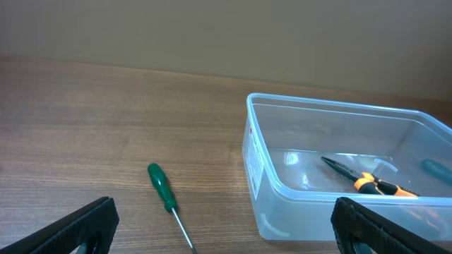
Q1. In photo terms, if a rope tied to the container at (380, 140) is pulled rightwards, does the container at (380, 140) move toward the centre or away from the centre?
A1. Away from the centre

Q2. For a grab at the centre of this view, which way should the robot correct to get the container at (380, 140), right or left?
A2. Right

